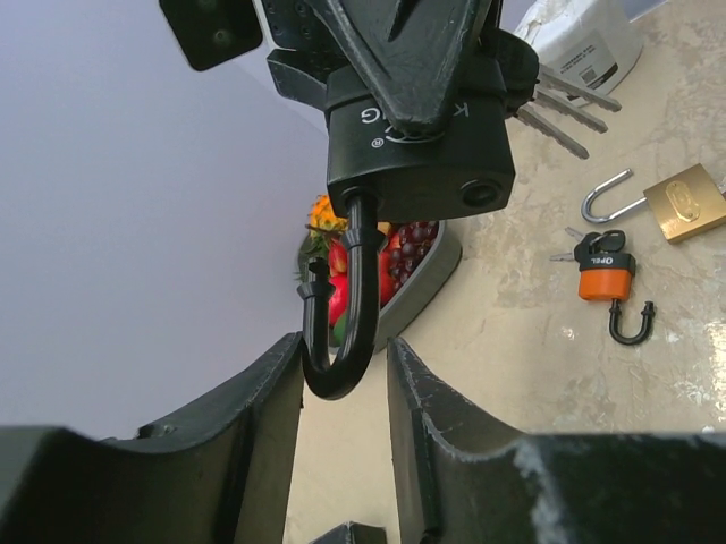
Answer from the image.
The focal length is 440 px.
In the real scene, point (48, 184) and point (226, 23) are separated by 0.534 meters, point to point.
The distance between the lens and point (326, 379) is 0.118 meters.
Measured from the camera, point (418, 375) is 0.108 meters away.
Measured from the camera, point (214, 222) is 0.745 meters away.
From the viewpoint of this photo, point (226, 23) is 0.210 meters away.
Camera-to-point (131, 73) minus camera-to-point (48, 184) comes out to 0.109 meters.
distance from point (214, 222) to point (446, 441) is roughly 0.739 meters
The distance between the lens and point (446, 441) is 0.069 meters.
